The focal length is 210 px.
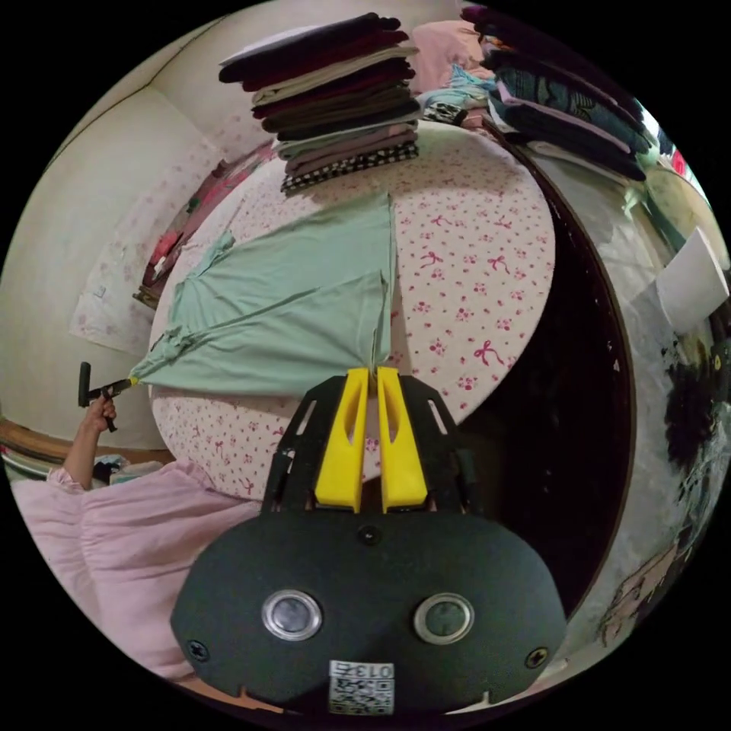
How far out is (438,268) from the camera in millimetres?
261

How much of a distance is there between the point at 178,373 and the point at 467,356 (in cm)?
59.7

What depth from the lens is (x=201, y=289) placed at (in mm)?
474

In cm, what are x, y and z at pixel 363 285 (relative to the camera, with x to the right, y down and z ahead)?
(-0.1, -12.0, 28.7)

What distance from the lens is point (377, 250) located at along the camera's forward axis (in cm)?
29.9

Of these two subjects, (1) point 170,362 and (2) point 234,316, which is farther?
(1) point 170,362

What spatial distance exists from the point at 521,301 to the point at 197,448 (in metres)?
0.605

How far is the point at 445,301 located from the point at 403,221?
0.172 meters

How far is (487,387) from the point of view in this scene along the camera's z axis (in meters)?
0.211

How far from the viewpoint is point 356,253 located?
0.310 m

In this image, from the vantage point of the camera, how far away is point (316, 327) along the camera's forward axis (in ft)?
0.983

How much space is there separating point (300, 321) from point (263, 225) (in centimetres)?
37.9

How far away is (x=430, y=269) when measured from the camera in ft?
0.869

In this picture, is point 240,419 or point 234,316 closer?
point 240,419

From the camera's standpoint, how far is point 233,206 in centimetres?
61.2

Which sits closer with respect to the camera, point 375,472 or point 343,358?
point 375,472

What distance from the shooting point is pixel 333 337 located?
283 mm

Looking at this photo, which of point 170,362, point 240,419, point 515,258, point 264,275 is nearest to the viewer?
point 515,258

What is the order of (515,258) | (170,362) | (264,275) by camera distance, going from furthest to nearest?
(170,362)
(264,275)
(515,258)

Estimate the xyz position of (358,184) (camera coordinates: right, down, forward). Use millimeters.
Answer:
(-13, -419, 374)

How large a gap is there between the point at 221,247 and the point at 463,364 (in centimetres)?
67.8

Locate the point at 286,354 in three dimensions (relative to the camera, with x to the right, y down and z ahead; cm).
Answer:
(-11.5, -2.6, 30.7)

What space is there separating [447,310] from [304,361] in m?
0.201
